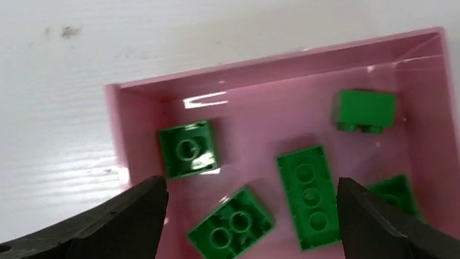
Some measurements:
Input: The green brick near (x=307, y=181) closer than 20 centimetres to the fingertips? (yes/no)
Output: Yes
